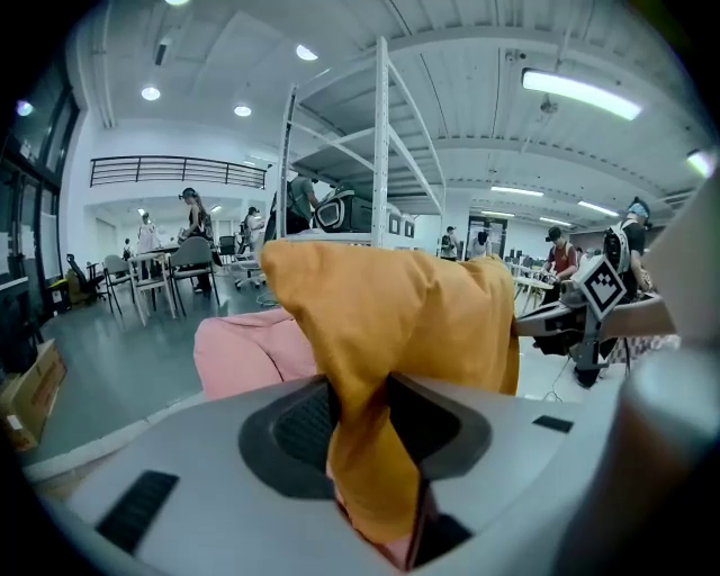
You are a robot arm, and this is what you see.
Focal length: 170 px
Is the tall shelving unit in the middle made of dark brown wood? No, it's a white metal-style frame.
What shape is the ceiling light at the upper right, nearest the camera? A long, thin rectangle.
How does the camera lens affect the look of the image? Fisheye distortion with dark corners.
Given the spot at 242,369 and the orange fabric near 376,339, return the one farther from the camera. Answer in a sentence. Between the spot at 242,369 and the orange fabric near 376,339, the greater distance from the camera belongs to the spot at 242,369.
